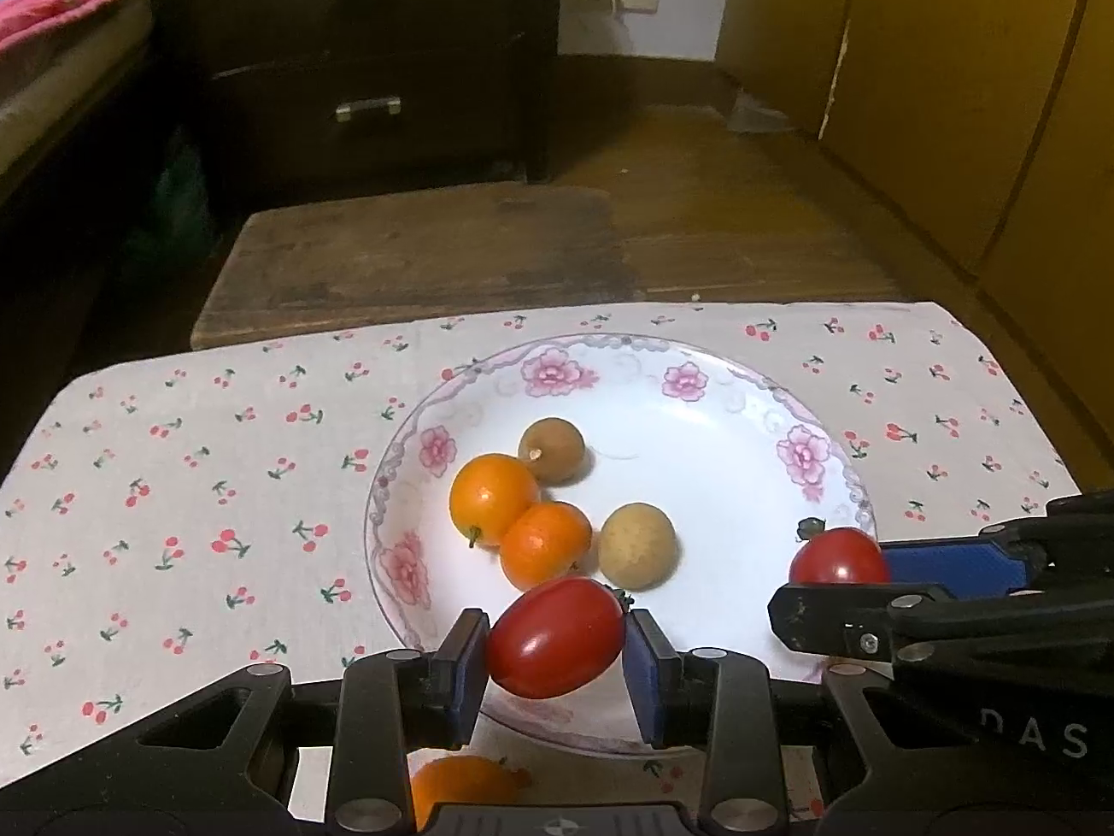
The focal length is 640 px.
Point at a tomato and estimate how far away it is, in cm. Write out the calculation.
Position in the image: (559, 636)
Edges: (528, 590), (581, 686)
Size in pixels = √((581 - 528)² + (686 - 590)²) = 110 px
Physical size ≈ 2.6 cm
Depth = focal length × physical size / size in pixels = 640 × 2.6 / 110 = 15.1 cm
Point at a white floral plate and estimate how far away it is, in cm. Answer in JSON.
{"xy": [683, 428], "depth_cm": 27.9}
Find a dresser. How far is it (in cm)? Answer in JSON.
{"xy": [379, 46], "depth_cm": 70.8}
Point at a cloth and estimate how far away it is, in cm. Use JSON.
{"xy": [170, 532], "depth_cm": 24.6}
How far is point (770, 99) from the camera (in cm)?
102.1
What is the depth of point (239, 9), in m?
0.599
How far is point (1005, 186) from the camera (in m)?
0.584
